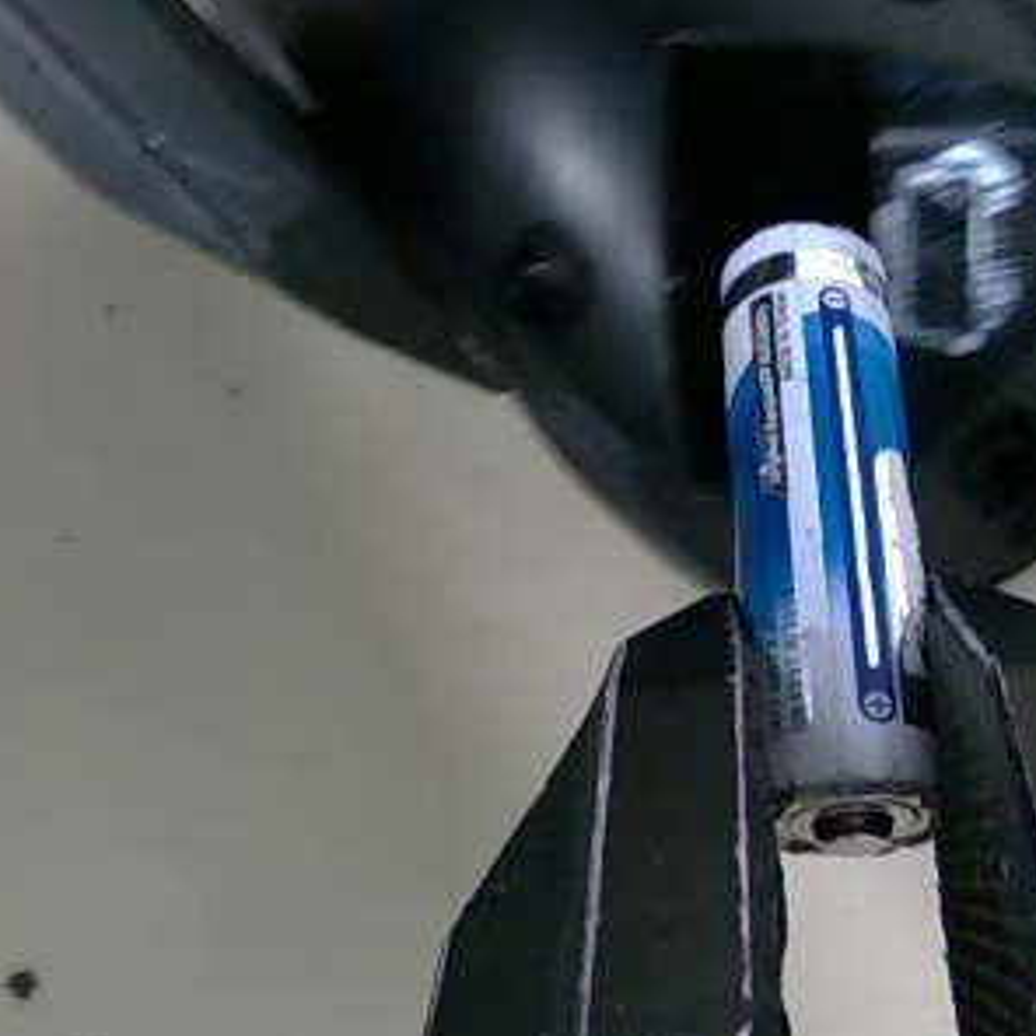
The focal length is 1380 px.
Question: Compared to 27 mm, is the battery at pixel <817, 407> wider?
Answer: no

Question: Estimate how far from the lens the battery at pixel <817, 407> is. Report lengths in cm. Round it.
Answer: Roughly 10 cm from the viewpoint.

